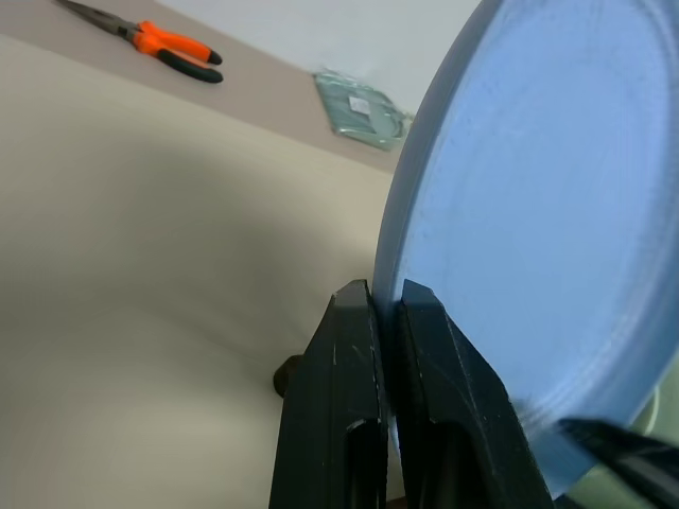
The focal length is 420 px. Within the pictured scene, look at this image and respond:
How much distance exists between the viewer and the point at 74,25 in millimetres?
384

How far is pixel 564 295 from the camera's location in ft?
0.549

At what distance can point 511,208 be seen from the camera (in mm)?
128

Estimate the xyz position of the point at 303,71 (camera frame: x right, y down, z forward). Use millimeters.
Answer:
(-54, -277, 621)

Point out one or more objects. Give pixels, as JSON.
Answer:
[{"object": "clear plastic bag", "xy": [361, 105]}]

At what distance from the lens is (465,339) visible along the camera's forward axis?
7.3 cm

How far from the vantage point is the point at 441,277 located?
11.7cm

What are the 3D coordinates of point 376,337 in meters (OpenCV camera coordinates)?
(0.006, 0.014, 0.075)

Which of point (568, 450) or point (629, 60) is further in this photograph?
point (568, 450)

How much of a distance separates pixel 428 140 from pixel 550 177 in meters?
0.076

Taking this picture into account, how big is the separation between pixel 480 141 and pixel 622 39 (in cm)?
7.1

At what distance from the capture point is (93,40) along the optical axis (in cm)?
38.5

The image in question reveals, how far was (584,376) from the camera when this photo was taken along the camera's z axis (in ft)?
0.641

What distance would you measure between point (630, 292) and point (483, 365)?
0.169 meters

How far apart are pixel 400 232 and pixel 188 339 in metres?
0.204

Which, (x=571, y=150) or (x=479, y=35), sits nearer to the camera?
(x=479, y=35)

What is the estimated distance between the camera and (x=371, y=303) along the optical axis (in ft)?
0.280

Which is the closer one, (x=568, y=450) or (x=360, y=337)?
(x=360, y=337)
